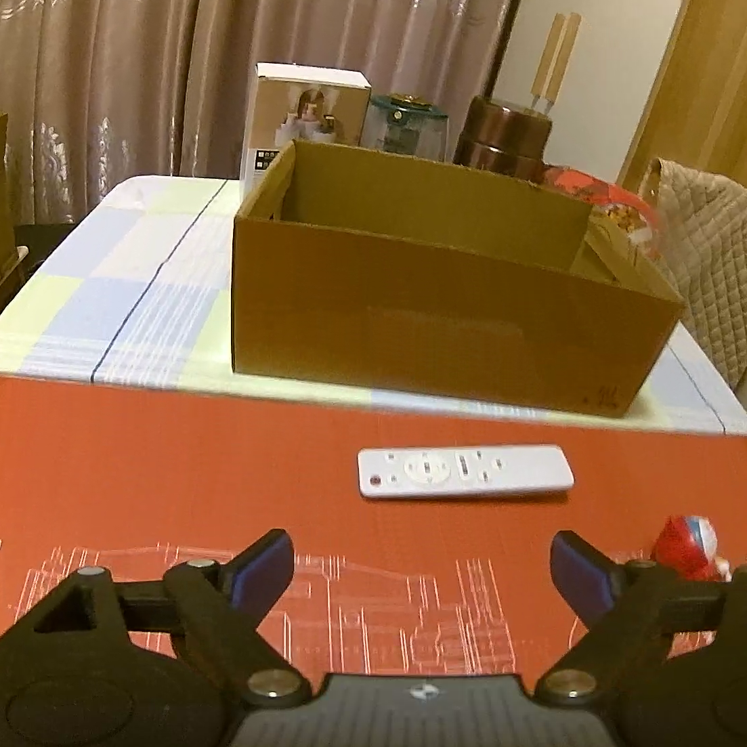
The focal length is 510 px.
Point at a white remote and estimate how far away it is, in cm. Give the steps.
Pixel: (465, 473)
Edge pixels: (358, 474), (571, 469)
Size in pixels = √((571 - 358)² + (474 - 469)²) = 213 px
Actual size ≈ 14.8 cm
Distance from the camera = focal length × actual size / size in pixels = 510 × 14.8 / 213 = 35.4 cm
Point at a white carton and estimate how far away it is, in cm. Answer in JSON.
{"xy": [308, 120], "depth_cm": 49.8}
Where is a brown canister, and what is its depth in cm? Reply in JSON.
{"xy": [508, 135], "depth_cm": 54.9}
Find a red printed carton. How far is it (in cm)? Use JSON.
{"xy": [98, 459], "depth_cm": 28.2}
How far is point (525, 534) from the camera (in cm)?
32.6
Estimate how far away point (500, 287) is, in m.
0.331
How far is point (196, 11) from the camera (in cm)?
95.0
